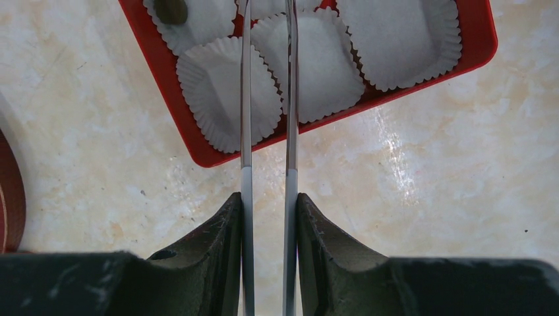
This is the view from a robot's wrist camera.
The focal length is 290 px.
In camera coordinates, the red tray at pixel 198,154 has a depth of twenty centimetres.
The point at 500,216 appears at a camera distance of twenty-four centimetres.
The distance of the white paper cup at pixel 227,92 from the red tray at pixel 198,154 is about seven centimetres.
